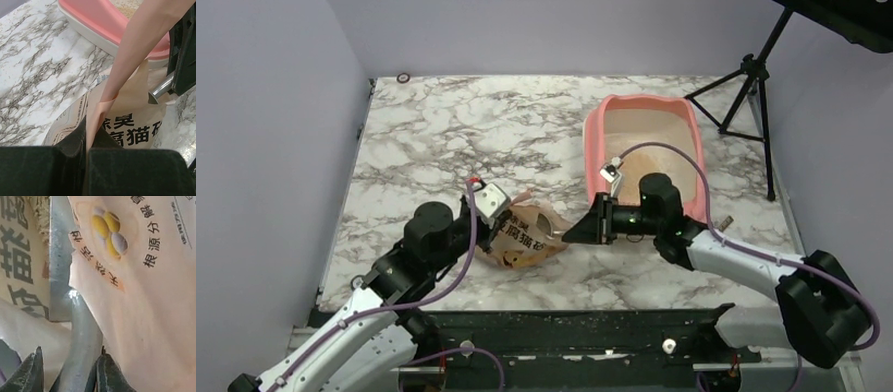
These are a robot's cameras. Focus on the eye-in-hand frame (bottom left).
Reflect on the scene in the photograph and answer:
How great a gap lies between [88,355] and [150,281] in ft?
0.132

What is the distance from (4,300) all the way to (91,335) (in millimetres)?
40

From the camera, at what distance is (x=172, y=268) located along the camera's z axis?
0.158 m

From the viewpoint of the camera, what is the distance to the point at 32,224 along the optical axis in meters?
0.171

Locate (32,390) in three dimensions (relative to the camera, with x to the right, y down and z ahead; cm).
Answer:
(-1.9, 2.8, 10.9)

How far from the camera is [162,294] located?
0.151 meters

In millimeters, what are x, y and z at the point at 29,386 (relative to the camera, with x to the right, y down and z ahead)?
(-20, 27, 108)

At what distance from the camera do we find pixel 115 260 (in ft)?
0.488

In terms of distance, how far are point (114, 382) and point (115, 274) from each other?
49mm

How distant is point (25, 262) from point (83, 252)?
1.27 inches

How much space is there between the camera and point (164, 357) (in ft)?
0.480

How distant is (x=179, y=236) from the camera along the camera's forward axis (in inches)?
6.41

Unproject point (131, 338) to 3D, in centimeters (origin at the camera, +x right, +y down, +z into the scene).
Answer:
(1.2, 1.6, 13.9)

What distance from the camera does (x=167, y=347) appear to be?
0.148 metres

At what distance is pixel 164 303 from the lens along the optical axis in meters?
0.150

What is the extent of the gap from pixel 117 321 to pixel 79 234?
0.123 feet

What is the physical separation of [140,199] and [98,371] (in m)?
0.072

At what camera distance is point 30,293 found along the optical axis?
16.3 centimetres
